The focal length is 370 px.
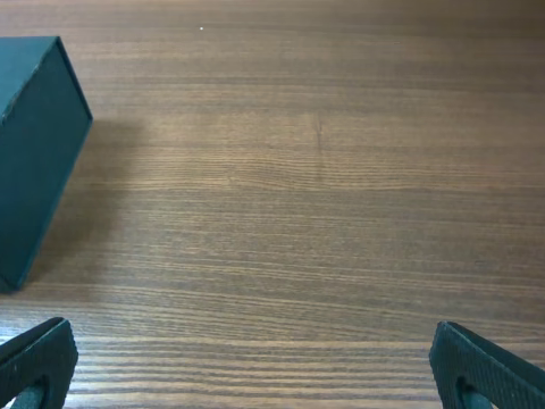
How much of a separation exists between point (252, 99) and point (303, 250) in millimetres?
181

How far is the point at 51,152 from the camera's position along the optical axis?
0.890ft

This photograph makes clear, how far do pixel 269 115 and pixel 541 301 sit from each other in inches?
9.93

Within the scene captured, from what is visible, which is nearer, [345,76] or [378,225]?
[378,225]

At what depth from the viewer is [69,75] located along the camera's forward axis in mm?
300

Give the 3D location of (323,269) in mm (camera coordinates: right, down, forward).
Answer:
(33, 43, 247)

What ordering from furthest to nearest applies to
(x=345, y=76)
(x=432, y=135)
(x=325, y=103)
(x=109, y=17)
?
(x=109, y=17)
(x=345, y=76)
(x=325, y=103)
(x=432, y=135)

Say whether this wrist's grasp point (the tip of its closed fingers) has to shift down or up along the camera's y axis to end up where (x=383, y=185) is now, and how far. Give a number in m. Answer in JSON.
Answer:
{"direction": "up", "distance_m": 0.049}

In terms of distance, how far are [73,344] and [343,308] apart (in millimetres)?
170

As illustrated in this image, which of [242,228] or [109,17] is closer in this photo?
[242,228]

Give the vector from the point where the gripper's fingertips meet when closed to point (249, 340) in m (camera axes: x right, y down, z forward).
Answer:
(-0.009, 0.045, 0.121)

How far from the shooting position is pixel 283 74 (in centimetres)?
39.8

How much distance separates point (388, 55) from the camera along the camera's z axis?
428 millimetres

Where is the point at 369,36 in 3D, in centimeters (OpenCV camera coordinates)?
(11.9, -20.5, 45.5)

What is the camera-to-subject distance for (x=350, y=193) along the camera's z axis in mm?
291

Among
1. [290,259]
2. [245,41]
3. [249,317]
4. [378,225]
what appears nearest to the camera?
[249,317]

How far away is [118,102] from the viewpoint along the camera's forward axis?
0.361 meters

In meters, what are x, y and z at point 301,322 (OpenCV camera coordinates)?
(0.017, 0.071, 0.224)

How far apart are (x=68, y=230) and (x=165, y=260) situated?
80 mm

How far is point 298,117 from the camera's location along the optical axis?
35.0 cm

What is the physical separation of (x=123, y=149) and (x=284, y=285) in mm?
188

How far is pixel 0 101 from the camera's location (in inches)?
8.84

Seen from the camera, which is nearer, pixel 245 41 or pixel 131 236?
pixel 131 236

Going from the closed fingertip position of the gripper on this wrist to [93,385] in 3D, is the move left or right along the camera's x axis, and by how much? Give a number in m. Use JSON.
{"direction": "left", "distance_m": 0.093}

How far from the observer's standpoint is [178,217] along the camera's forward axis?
272 millimetres

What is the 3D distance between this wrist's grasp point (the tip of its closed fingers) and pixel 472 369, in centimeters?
5.0

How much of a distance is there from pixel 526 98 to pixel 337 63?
192 millimetres
